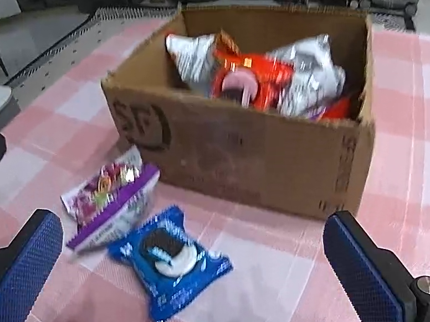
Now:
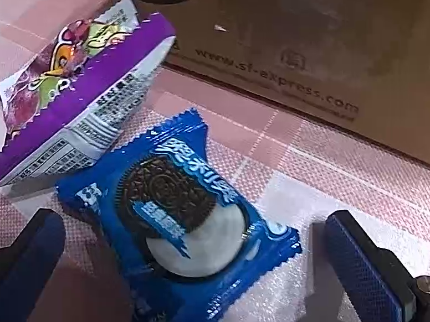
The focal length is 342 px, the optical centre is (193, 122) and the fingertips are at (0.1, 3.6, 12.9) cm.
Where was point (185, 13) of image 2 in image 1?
[165, 157]
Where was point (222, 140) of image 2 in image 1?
[193, 219]
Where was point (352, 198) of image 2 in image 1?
[262, 240]
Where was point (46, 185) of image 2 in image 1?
[99, 248]
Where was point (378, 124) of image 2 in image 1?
[272, 200]
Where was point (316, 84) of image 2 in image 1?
[235, 185]
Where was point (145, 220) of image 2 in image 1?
[154, 255]
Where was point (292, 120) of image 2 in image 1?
[230, 204]
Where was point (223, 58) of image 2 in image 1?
[189, 176]
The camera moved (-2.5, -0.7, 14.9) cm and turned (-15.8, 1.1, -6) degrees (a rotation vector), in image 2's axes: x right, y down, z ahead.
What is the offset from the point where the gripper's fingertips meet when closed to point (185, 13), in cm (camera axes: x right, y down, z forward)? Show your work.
In image 1: (165, 157)
Lens distortion: small
Corrected for the turn = (165, 157) rotated by (15.8, -1.1, 6) degrees = (159, 59)
Disparity in y = 59 - 13 = 46 px
Pixels from centre = 59 - 122 = -63 px
Depth = (focal length * move down - pixels from centre * move ahead) / disparity = (342 * (-0.7) - (-63) * 14.9) / 46 = (-239.4 - (-938.7)) / 46 = 699.3 / 46 = 15.2 cm
Right of the camera: about -0.3 cm
Down from the camera: about -5.0 cm
From the fingertips = (right, down, depth) - fingertips = (-0.3, -5.0, 15.2) - (0.1, 3.6, 12.9) = (-0.4, -8.6, 2.3) cm
Would closing now pinch that exact spot? no
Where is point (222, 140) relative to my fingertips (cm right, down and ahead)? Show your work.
In image 1: (193, 219)
Lens distortion: small
Corrected for the turn = (193, 219) rotated by (15.8, -1.1, 6) degrees = (182, 122)
Disparity in x = 182 - 222 = -40 px
Pixels from centre = 182 - 193 = -11 px
Depth = (focal length * move right - pixels from centre * move ahead) / disparity = (342 * (-2.5) - (-11) * 14.9) / (-40) = (-855 - (-163.9)) / (-40) = -691.1 / (-40) = 17.3 cm
Right of the camera = (x - centre x) * depth / focal length = (222 - 193) * 17.3 / 342 = 1.5 cm
Down from the camera = (y - centre y) * depth / focal length = (140 - 122) * 17.3 / 342 = 0.9 cm
From the fingertips = (right, down, depth) - fingertips = (1.5, 0.9, 17.3) - (0.1, 3.6, 12.9) = (1.4, -2.7, 4.4) cm
Would closing now pinch that exact spot? no
